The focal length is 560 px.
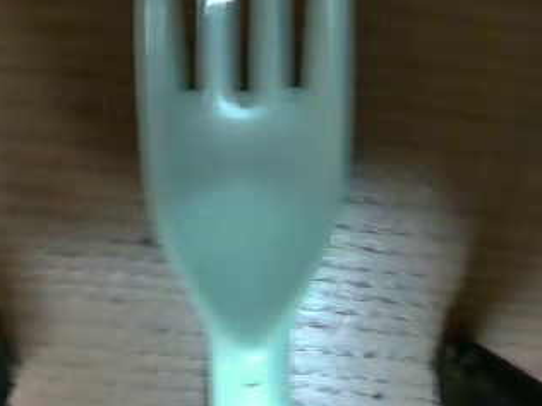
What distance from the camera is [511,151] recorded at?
79mm

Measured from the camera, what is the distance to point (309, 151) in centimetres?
7.2

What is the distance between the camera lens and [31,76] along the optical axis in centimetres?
6.8

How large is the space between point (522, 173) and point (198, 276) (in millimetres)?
48

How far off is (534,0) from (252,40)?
3.4 cm

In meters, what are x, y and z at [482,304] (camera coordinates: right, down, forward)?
(0.034, 0.016, 0.093)

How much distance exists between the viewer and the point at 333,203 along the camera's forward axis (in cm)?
7.7

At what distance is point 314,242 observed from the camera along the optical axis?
0.079 meters

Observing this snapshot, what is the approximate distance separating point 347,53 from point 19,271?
0.194 feet

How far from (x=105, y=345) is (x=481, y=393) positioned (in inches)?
2.34

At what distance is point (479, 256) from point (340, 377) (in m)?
0.033

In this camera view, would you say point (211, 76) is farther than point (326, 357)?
No

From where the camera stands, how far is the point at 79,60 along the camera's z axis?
6.8cm

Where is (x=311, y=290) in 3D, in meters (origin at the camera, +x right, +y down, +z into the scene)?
(0.006, 0.014, 0.090)

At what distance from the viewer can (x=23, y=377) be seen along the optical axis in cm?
9.8

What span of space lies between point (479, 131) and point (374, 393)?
0.052m

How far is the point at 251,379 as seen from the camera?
91 mm

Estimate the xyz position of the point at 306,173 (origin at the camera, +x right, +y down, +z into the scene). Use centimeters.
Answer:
(0.4, -0.4, 7.3)

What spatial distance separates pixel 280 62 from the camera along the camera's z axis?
0.219 feet

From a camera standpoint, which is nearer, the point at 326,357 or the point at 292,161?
the point at 292,161
